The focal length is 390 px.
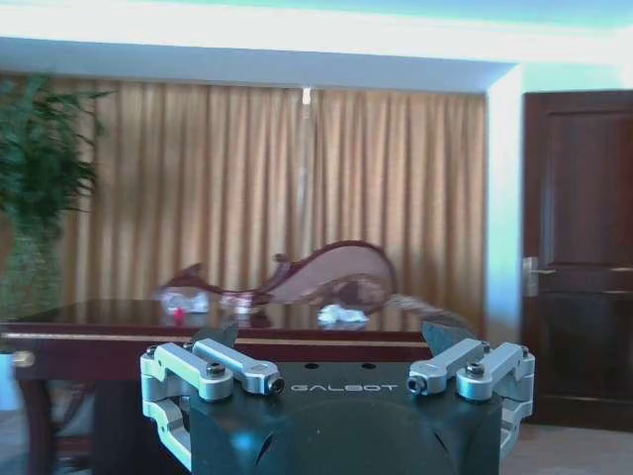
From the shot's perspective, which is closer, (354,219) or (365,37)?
(365,37)

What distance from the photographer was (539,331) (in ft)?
7.54

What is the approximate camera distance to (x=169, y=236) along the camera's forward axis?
3.15 meters

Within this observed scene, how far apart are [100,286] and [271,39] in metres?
2.30

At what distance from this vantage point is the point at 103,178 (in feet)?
10.22

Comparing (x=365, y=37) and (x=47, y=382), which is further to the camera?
(x=365, y=37)

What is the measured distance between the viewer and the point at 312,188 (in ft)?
10.52

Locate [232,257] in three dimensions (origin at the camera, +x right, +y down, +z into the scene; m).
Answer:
(-0.647, 0.147, 3.150)

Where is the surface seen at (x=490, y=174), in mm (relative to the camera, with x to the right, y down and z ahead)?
(1323, -486, 2876)

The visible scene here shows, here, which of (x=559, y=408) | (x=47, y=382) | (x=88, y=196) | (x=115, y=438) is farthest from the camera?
(x=88, y=196)

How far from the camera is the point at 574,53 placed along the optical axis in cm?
244.7

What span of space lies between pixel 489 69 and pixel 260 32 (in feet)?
5.10

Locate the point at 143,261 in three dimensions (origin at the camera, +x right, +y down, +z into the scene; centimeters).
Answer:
(-137.3, 17.9, 313.8)

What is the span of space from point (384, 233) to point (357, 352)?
90.22 inches

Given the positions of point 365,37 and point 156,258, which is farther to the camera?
point 156,258

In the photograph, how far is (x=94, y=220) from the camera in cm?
311.0

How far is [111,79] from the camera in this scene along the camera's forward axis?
3104 millimetres

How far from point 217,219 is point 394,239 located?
1.47 meters

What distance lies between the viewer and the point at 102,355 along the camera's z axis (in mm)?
1031

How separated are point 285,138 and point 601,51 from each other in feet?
7.31

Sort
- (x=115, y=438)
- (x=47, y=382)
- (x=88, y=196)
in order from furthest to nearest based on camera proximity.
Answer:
(x=88, y=196), (x=115, y=438), (x=47, y=382)

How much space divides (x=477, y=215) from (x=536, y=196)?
93.2 centimetres

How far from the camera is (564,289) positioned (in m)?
2.28
